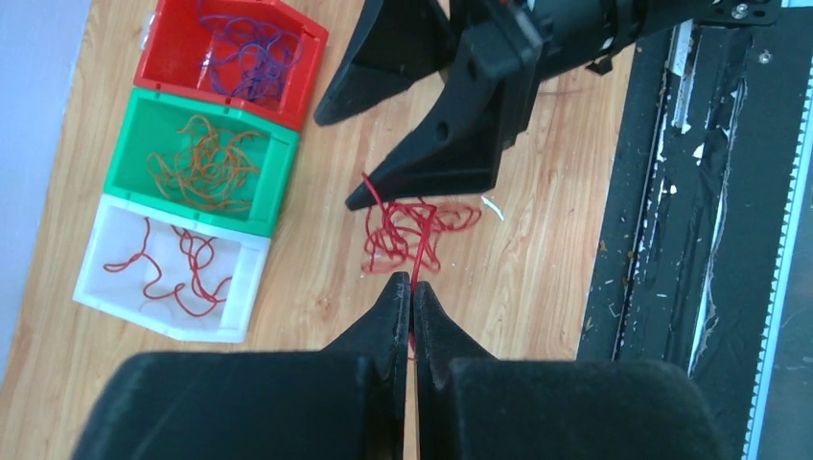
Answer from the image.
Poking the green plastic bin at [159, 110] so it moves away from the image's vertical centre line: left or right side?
right
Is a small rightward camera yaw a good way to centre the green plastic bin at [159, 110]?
no
